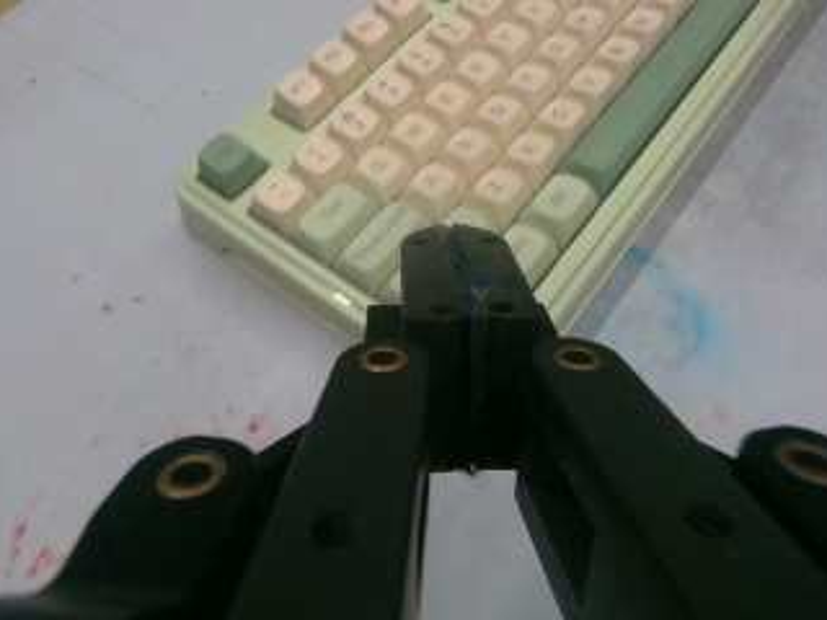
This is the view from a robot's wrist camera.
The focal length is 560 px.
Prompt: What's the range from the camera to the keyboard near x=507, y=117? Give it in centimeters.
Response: About 19.2 cm.

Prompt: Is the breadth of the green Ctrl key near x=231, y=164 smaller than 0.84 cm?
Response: Nope.

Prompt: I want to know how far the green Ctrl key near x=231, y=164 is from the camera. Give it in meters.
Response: Its depth is about 0.190 m.

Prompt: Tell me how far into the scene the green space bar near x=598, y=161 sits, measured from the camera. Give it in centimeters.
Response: About 18.0 cm.

